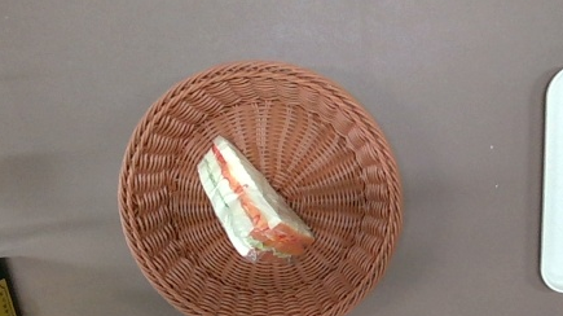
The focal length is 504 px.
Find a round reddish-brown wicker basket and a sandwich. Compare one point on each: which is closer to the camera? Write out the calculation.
Round reddish-brown wicker basket: pixel (357, 266), depth ≈ 56.1 cm
Sandwich: pixel (252, 203), depth ≈ 46.8 cm
Depths: 46.8 < 56.1
Answer: sandwich
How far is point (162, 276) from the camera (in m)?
0.541
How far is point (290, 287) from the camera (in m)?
0.585
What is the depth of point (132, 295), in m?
0.600
